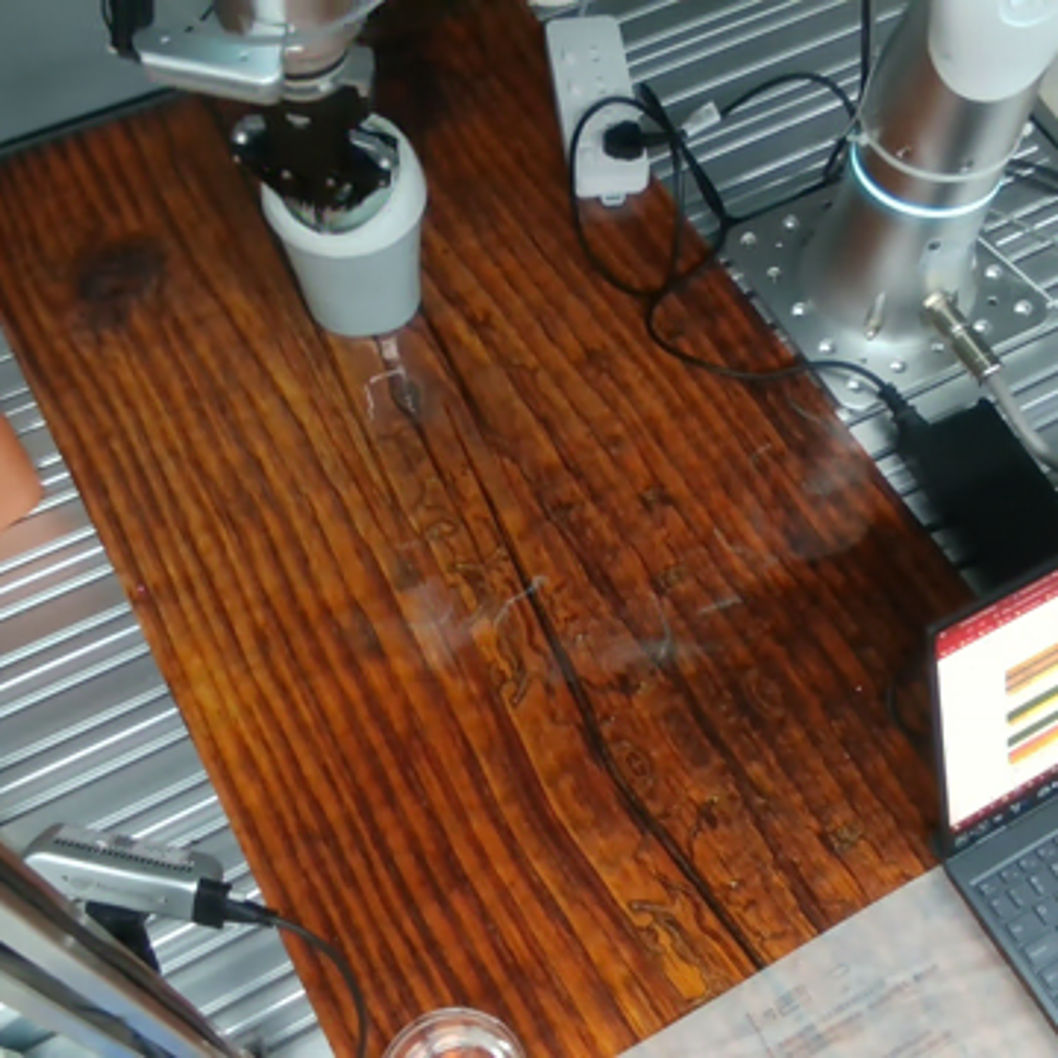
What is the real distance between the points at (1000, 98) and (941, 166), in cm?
7.2
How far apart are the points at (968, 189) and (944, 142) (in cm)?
6.1
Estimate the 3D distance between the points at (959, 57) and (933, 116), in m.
0.063
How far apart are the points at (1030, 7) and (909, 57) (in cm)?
10.1
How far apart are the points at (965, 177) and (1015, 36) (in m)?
0.143
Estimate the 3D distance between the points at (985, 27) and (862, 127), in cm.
17.3
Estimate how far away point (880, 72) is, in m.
1.025
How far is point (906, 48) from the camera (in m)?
0.978
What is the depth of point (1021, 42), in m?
0.924
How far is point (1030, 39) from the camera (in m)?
0.922
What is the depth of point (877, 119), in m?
1.043
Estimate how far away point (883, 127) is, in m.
1.039
